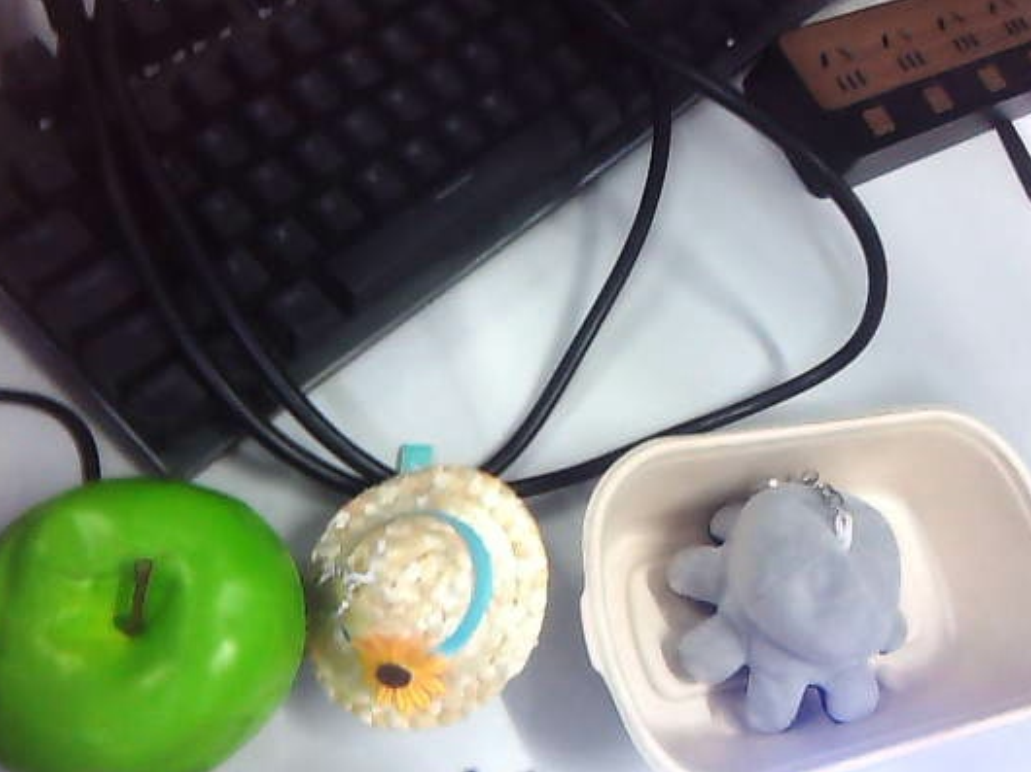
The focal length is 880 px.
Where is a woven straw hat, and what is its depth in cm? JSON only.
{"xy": [428, 592], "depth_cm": 23.2}
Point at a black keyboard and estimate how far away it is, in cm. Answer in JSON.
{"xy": [335, 142], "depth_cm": 30.1}
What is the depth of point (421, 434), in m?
0.32
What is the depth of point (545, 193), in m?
0.33
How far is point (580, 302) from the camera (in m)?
0.36
